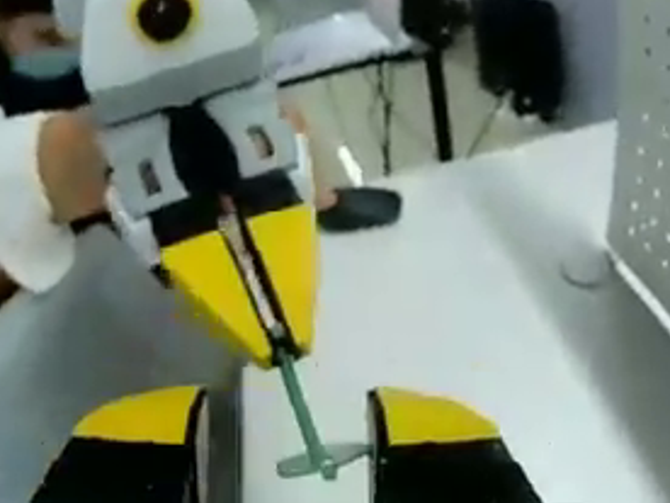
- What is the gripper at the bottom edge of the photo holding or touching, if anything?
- Possibly touching the end of a green object
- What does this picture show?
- A blurry view over a white surface, with yellow and black gripper fingers at the bottom, another yellow, black and white gripper device holding a thin green object, and a person wearing a face mask at the left.
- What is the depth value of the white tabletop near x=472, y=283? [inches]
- roughly 18.6 in
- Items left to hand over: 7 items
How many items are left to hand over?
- 7 items
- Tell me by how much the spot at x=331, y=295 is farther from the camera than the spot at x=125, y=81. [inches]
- roughly 12.2 in
